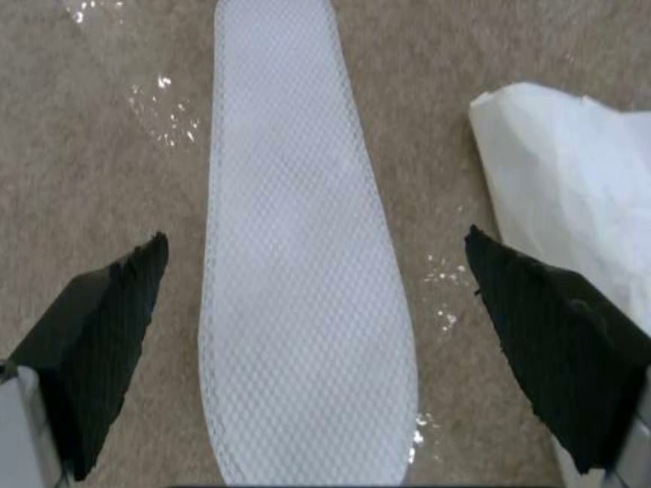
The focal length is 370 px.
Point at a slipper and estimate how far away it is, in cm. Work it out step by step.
Position in the image: (304, 203)
Endpoints: (206, 235), (387, 230)
Apparent span = √((387 − 206)² + (235 − 230)²) = 181 px
Physical span ≈ 9.8 cm
Depth = focal length × physical span ÷ apparent span = 370 × 9.8 ÷ 181 = 20.0 cm
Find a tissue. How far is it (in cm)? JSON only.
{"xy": [568, 171], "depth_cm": 16.7}
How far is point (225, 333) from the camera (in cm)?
18.2
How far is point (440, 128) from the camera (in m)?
0.23
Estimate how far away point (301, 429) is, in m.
0.17
